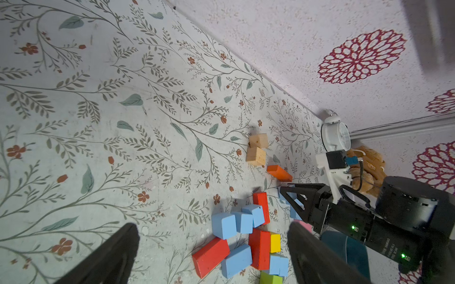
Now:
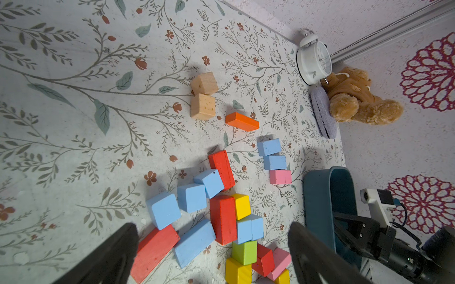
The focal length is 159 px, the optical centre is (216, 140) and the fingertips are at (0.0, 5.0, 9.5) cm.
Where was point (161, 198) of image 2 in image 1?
[225, 216]
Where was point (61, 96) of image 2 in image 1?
[182, 132]
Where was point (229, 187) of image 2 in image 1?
[265, 224]
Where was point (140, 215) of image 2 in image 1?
[207, 225]
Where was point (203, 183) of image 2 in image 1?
[252, 213]
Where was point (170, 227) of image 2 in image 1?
[226, 241]
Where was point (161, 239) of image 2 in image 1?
[219, 248]
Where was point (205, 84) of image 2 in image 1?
[262, 141]
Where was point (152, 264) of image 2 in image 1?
[211, 266]
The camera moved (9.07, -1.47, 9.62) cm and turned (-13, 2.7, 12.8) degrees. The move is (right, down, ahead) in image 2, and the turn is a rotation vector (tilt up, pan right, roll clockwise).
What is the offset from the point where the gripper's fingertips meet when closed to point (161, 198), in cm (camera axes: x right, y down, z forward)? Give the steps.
Same point in image 1: (225, 216)
Lens distortion: small
Corrected for the turn = (225, 216) rotated by (13, -2.7, -12.8) degrees = (229, 173)
Shift in x = 229 - 161 = 68 px
Pixels from centre = 229 - 216 = 13 px
Depth = (focal length × move right - pixels from centre × move ahead) / shift = (159 × 9.07 - 13 × 9.62) / 68 = (1442.13 - 125.06) / 68 = 1317.07 / 68 = 19.4 cm
Right of the camera ≈ -6.7 cm
Down from the camera ≈ 6.6 cm
Offset = (right, down, depth) - fingertips = (-6.7, 6.6, 19.4) - (0.0, 5.0, 9.5) = (-6.7, 1.6, 9.9) cm
Would closing now pinch that exact spot? no
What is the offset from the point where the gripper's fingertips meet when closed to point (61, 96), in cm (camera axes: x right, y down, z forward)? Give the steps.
Same point in image 1: (182, 132)
Lens distortion: small
Corrected for the turn = (182, 132) rotated by (13, -2.7, -12.8) degrees = (168, 104)
Shift in x = 168 - 61 = 107 px
Pixels from centre = 168 - 216 = -48 px
Depth = (focal length × move right - pixels from centre × move ahead) / shift = (159 × 9.07 - (-48) × 9.62) / 107 = (1442.13 - (-461.76)) / 107 = 1903.89 / 107 = 17.8 cm
Right of the camera ≈ -17.4 cm
Down from the camera ≈ -4.7 cm
Offset = (right, down, depth) - fingertips = (-17.4, -4.7, 17.8) - (0.0, 5.0, 9.5) = (-17.4, -9.7, 8.3) cm
Would closing now pinch that exact spot? no
